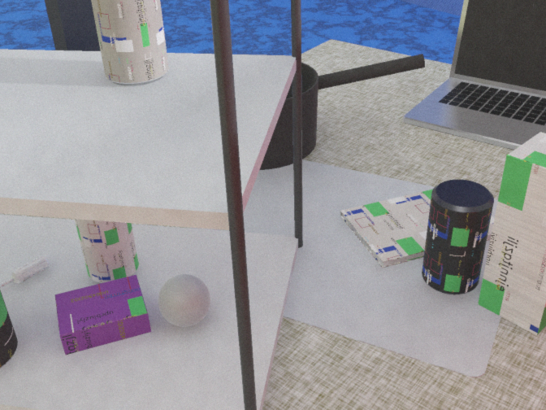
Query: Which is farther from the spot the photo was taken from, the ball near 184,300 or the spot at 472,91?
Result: The spot at 472,91
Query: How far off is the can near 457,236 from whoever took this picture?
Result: 695 mm
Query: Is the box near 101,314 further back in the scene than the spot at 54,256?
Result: No
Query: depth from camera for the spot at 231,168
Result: 411 mm
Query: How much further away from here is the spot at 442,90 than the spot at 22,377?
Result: 576 mm
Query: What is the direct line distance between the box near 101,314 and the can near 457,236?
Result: 392 mm
